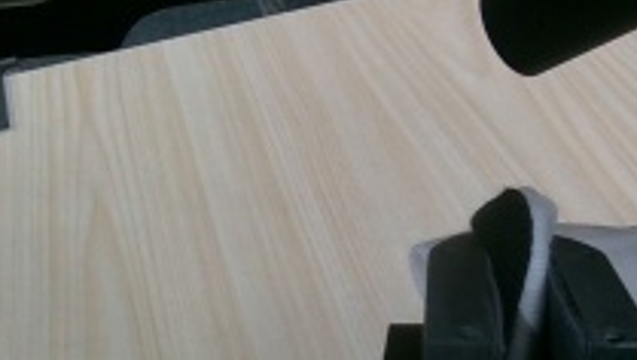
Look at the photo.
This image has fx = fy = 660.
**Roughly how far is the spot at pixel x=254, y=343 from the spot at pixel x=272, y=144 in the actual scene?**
About 9.2 cm

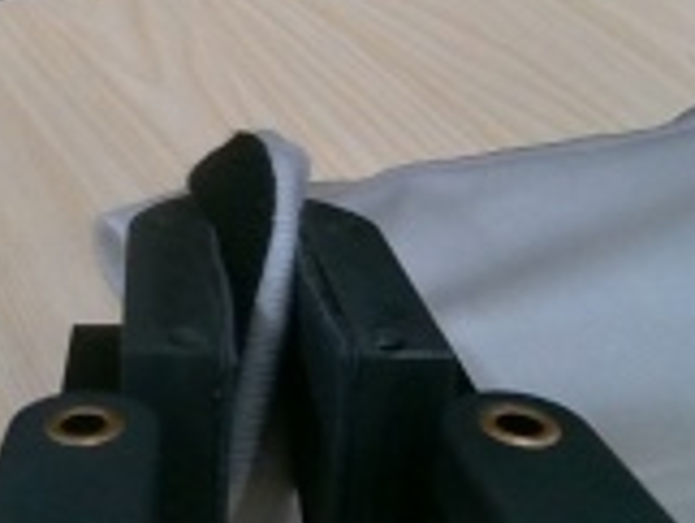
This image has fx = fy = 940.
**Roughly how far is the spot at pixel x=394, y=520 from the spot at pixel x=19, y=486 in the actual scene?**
About 3.3 cm

